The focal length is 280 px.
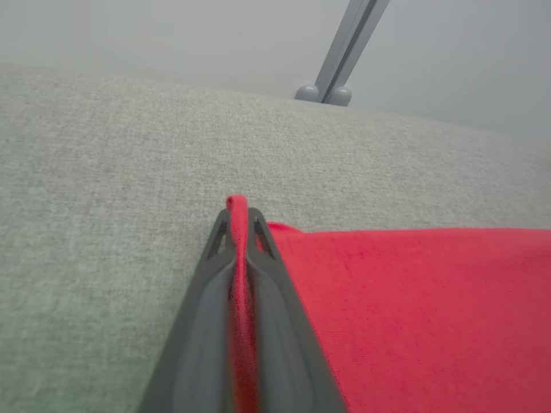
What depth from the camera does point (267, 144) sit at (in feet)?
0.52

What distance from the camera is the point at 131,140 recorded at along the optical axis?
5.21 inches

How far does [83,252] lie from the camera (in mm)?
91

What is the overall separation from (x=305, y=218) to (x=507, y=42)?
0.60 m

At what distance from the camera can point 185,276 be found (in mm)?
95

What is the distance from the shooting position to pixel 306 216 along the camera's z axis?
0.420ft

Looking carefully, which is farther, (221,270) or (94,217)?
(94,217)

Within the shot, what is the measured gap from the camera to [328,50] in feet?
1.49

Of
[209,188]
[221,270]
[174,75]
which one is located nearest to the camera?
[221,270]

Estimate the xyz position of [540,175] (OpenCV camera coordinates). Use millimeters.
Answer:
(190, -23, 213)

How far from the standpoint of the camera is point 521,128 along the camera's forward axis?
642 millimetres

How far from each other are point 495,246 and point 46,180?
0.20 meters

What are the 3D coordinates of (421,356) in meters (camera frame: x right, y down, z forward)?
(0.048, 0.050, 0.098)

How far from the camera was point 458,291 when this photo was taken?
0.392 feet

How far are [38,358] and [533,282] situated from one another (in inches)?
7.42

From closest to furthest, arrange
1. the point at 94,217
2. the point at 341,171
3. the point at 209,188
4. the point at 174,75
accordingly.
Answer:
the point at 94,217 → the point at 209,188 → the point at 341,171 → the point at 174,75

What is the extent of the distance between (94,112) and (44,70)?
2.43 inches

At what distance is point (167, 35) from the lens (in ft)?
1.31

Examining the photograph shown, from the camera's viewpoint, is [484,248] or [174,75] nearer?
[484,248]

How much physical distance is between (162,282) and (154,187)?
44 millimetres

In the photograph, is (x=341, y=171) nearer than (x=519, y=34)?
Yes

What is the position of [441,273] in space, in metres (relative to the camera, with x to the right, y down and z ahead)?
(0.068, 0.027, 0.123)

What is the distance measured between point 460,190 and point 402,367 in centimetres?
11.8
